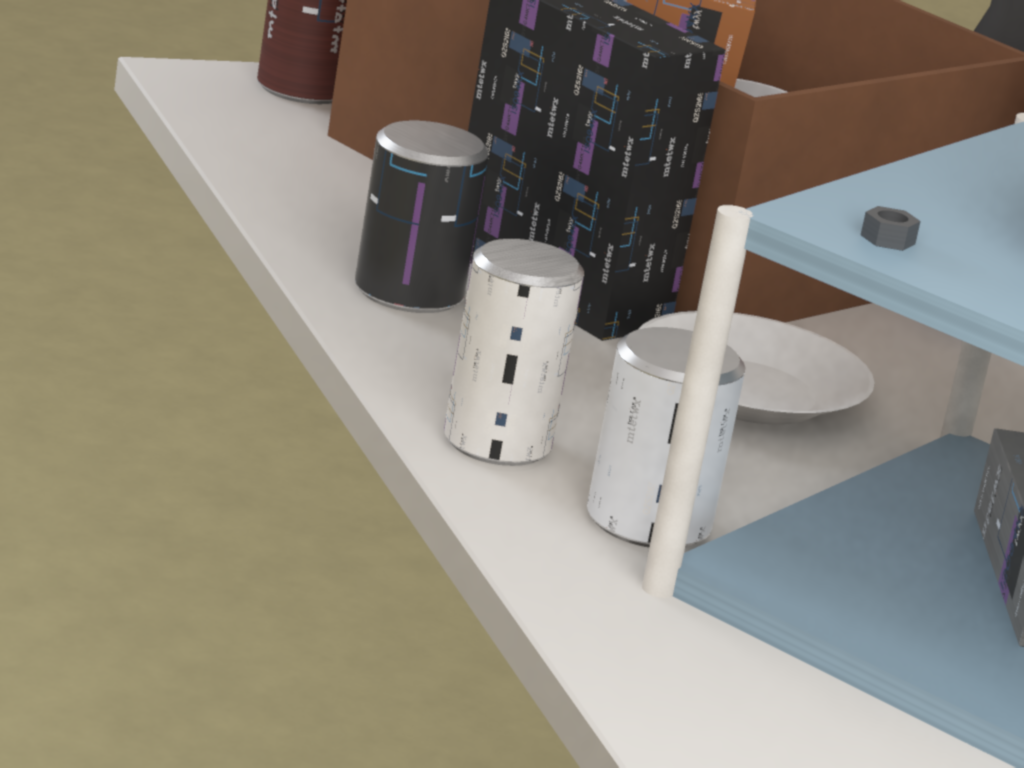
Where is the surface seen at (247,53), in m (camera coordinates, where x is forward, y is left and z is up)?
(5.513, 0.464, 0.580)

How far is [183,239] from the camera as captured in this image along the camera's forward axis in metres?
4.660

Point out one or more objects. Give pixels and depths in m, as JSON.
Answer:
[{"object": "can", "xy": [513, 351], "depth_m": 1.835}]

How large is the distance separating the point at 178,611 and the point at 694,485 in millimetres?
1959

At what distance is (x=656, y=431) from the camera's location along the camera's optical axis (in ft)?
5.795

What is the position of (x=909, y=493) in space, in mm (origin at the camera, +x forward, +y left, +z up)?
(1884, -238, -66)

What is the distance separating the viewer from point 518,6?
6.841ft

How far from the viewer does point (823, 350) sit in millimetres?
2070

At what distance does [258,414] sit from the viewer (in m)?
4.136

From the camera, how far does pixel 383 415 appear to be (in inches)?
75.05

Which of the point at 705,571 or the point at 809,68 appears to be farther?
the point at 809,68

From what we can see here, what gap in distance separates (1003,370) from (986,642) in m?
0.455

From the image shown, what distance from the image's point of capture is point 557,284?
1824 millimetres

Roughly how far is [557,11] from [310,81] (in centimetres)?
39.3

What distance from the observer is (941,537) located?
1.834 meters

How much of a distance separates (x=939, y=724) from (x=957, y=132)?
0.663 metres

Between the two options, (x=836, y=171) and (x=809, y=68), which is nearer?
(x=836, y=171)

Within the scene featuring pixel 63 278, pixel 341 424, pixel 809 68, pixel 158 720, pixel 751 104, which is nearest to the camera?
pixel 751 104
